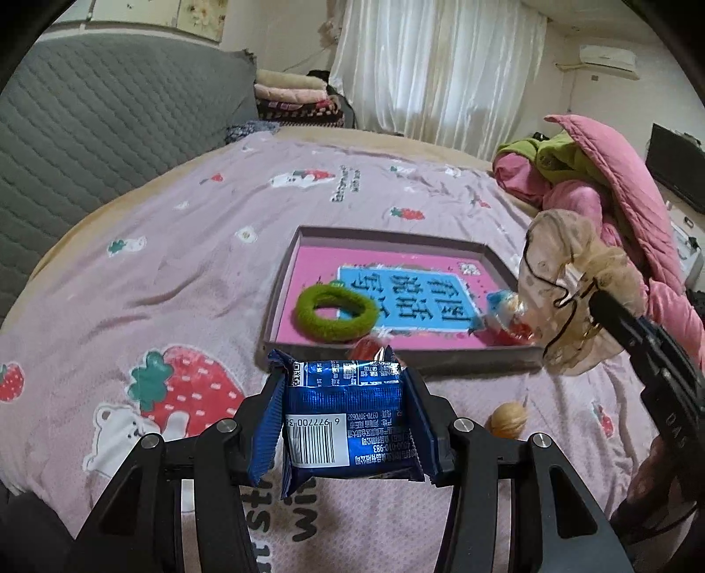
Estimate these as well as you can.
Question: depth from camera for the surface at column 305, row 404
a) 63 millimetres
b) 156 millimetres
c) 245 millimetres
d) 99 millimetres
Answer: d

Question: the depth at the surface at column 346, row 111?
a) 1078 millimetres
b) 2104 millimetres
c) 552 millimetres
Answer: b

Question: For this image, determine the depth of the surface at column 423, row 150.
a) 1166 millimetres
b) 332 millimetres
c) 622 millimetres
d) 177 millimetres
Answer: a

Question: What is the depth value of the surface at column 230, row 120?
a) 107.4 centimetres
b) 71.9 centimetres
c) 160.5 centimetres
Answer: a

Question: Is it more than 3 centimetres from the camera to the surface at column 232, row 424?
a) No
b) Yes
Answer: b

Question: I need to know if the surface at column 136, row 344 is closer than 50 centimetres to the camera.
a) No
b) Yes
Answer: b

